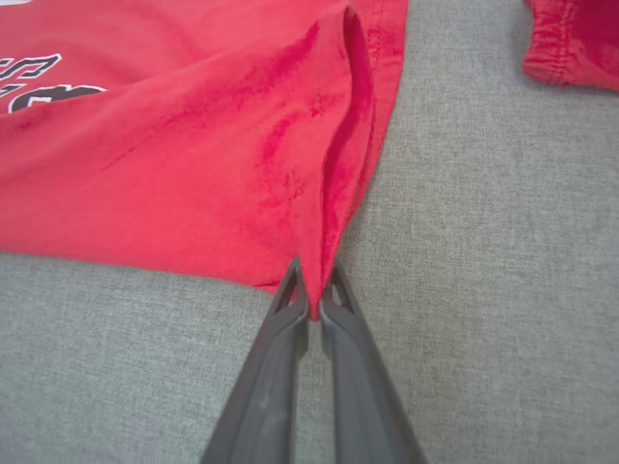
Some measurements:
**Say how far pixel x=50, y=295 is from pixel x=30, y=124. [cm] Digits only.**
9.4

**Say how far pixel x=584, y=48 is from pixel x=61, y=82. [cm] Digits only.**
25.4

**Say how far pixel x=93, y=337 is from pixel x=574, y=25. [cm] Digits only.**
22.6

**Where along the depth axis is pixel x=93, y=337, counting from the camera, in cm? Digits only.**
13.0

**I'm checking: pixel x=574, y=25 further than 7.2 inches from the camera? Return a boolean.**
False

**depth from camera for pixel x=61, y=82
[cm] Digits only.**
17.8

